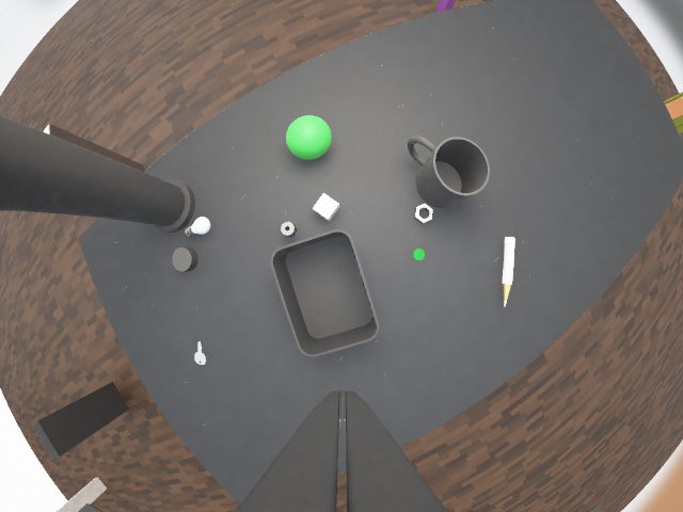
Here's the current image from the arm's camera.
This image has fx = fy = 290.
1. For this image, is the nut at (x=428, y=213) less than 60 centimeters away from the camera?
(A) No (B) Yes
B
2. In this photo, does the ball at (x=308, y=138) lie less than 30 centimeters from the point the shot was taken from?
(A) Yes (B) No
B
3. Is it the case that the bin at (x=324, y=293) is closer to the camera than the point at (x=286, y=307)?
(A) No (B) Yes
A
